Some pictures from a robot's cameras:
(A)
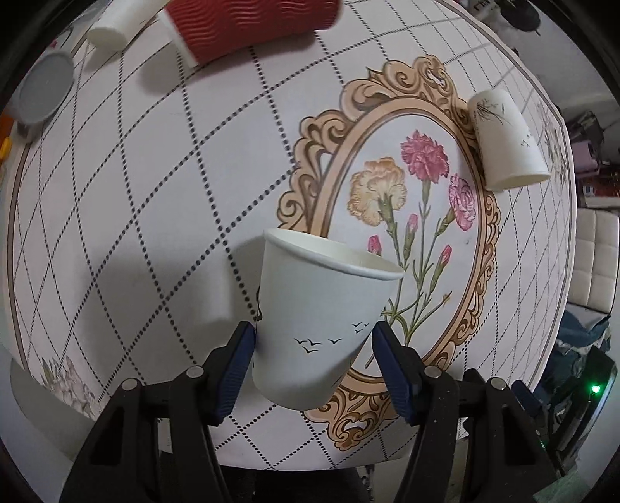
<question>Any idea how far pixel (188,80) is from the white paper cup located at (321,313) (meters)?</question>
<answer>0.168 m</answer>
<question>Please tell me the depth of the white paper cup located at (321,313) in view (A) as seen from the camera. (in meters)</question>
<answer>0.085 m</answer>
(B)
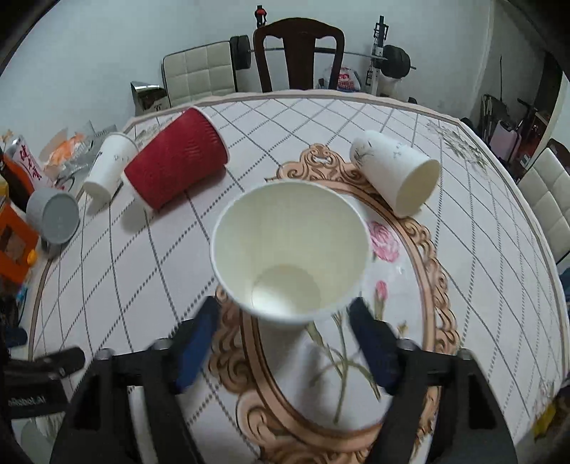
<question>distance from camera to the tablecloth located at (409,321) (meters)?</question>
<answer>0.152 m</answer>
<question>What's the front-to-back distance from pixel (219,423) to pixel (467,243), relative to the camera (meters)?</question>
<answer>0.076 m</answer>
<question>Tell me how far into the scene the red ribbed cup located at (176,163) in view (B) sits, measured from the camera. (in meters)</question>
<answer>0.192 m</answer>
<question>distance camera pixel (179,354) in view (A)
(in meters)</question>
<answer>0.131 m</answer>
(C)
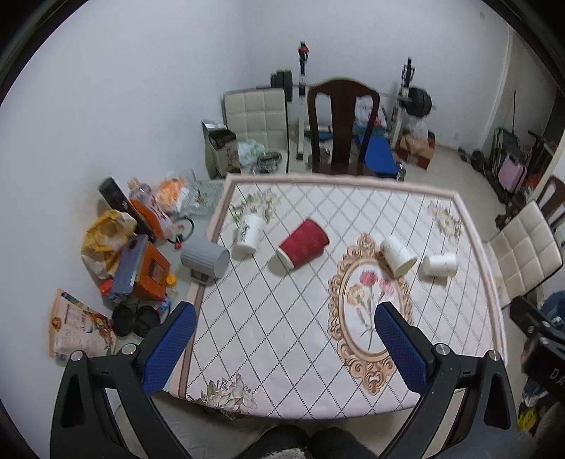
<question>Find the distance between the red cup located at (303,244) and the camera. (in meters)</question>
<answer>0.489 m</answer>
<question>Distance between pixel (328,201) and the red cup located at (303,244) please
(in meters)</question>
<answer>0.224 m</answer>
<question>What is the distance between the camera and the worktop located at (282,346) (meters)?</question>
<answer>0.419 m</answer>
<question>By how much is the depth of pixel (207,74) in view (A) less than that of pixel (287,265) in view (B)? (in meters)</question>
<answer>0.072 m</answer>
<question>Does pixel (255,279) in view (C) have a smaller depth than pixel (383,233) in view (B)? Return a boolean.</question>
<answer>False</answer>
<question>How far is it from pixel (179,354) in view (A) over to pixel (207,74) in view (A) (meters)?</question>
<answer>0.189 m</answer>
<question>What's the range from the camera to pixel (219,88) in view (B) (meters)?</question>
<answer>0.914 m</answer>
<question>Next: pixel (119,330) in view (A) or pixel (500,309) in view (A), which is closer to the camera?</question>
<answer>Pixel (119,330) in view (A)</answer>
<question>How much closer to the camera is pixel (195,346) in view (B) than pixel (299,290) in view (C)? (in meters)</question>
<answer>0.415 m</answer>
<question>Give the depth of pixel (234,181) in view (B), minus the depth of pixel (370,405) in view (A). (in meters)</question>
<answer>0.079 m</answer>
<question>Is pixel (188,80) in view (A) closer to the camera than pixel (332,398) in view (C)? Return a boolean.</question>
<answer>True</answer>
